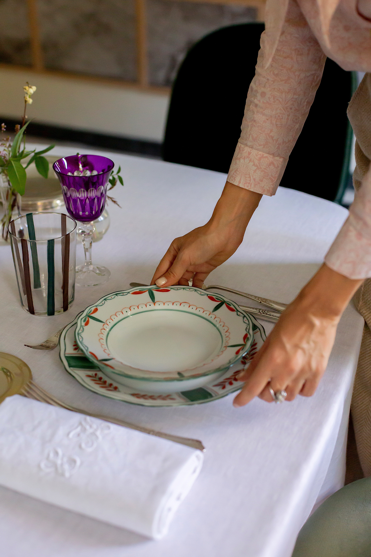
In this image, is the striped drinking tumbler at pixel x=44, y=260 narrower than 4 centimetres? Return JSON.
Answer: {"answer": false}
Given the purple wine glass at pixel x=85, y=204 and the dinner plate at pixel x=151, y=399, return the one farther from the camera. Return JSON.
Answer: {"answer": "purple wine glass"}
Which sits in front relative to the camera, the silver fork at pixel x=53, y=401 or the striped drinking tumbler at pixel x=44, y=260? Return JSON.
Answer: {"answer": "silver fork"}
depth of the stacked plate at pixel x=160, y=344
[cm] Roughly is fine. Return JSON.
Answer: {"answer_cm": 102}
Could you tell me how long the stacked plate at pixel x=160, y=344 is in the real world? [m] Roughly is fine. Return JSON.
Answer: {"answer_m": 0.25}
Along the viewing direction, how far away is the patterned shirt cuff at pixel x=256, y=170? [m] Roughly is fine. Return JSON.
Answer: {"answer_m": 1.18}
